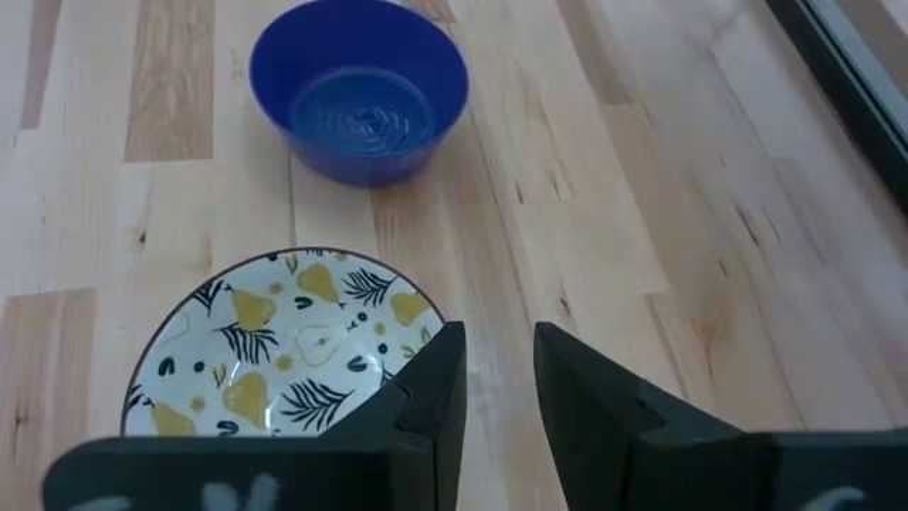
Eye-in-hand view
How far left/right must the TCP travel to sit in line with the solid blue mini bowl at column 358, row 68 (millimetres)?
76 millimetres to the left

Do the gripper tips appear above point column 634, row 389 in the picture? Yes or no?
yes

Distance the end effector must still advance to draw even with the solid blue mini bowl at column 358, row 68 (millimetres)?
235 millimetres

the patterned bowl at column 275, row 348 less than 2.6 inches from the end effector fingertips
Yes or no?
no

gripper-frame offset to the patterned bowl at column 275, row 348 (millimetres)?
94 millimetres to the left, 59 millimetres down and 89 millimetres forward

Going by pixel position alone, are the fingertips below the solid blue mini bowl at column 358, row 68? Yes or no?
yes

